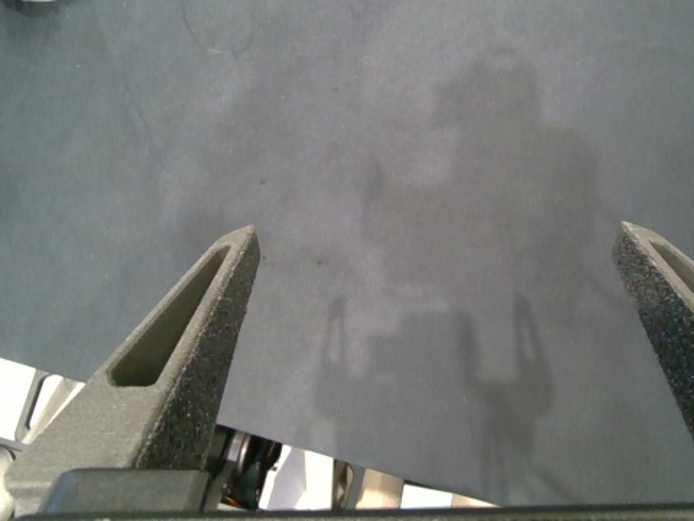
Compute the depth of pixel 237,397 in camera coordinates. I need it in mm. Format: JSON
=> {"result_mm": 266}
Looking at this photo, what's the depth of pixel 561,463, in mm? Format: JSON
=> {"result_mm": 231}
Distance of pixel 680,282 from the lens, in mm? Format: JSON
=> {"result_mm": 90}
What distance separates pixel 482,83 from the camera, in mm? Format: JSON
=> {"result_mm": 258}
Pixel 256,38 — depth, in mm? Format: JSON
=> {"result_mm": 284}
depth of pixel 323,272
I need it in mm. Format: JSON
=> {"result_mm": 264}
